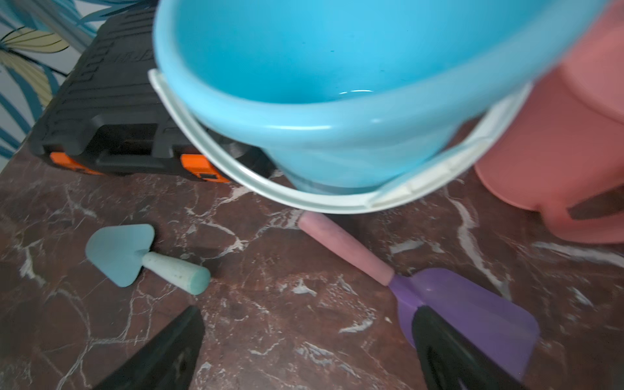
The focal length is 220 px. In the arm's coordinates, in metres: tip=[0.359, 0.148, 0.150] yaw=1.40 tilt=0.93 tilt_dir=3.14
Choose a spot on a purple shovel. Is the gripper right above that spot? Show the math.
Purple shovel: pixel (473, 304)
Where the gripper would land: (338, 310)
Gap right in the picture: about 0.113 m
Gap up in the picture: about 0.006 m
Picture right, in the arm's axes = (cos(yaw), sin(yaw)) = (cos(1.40), sin(1.40)) = (0.170, 0.985)
Picture up, in the arm's axes = (-sin(yaw), cos(yaw)) = (-0.985, 0.170)
Move = gap right * picture right + gap up * picture up = 0.113 * (0.170, 0.985) + 0.006 * (-0.985, 0.170) = (0.013, 0.112) m
Target = tip + move = (0.359, 0.148) + (0.013, 0.112) = (0.372, 0.260) m
Distance to move = sqrt(0.013^2 + 0.112^2) = 0.113 m
Lined up (within 0.02 m)? 0.113 >= 0.02, so no
